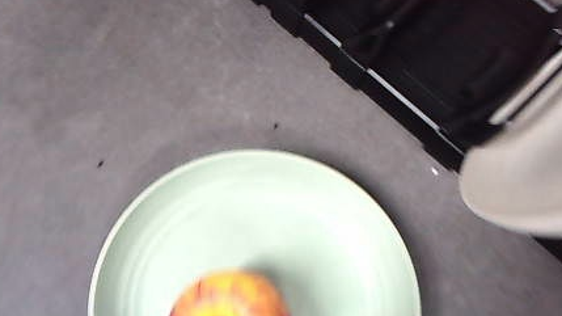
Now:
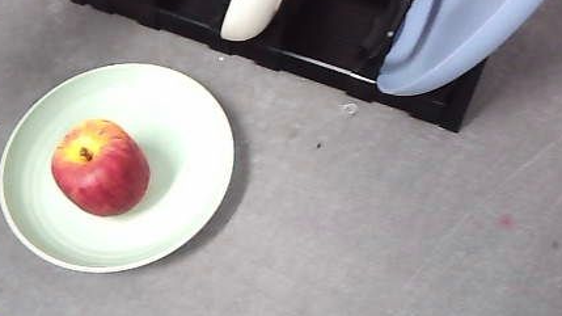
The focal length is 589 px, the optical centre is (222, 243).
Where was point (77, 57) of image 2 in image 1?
[232, 94]
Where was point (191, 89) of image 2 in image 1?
[381, 226]
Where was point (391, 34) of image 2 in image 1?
out of view
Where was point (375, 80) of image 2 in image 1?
out of view
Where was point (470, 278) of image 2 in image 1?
out of view
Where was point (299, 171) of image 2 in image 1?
out of view
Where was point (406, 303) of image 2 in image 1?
out of view
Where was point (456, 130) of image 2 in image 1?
out of view
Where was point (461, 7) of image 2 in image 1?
out of view
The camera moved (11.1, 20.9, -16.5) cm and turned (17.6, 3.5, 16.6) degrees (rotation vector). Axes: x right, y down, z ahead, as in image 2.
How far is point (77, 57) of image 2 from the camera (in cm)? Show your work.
In image 1: (232, 94)
Lens distortion: small
Corrected for the turn = (232, 94) rotated by (-17.6, -3.5, -16.6) degrees = (180, 284)
Parallax in y = 284 - 57 = 227 px
Pixels from centre = 284 - 243 = 41 px
Depth = (focal length · move down - pixels from centre · move ahead) / parallax = (589 · 20.9 - 41 · (-16.5)) / 227 = (12310.1 - (-676.5)) / 227 = 12986.6 / 227 = 57.2 cm
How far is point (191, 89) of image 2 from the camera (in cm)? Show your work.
In image 1: (381, 226)
Lens distortion: small
Corrected for the turn = (381, 226) rotated by (-17.6, -3.5, -16.6) degrees = (362, 366)
Parallax in y = 366 - 89 = 277 px
Pixels from centre = 366 - 243 = 123 px
Depth = (focal length · move down - pixels from centre · move ahead) / parallax = (589 · 20.9 - 123 · (-16.5)) / 277 = (12310.1 - (-2029.5)) / 277 = 14339.6 / 277 = 51.8 cm
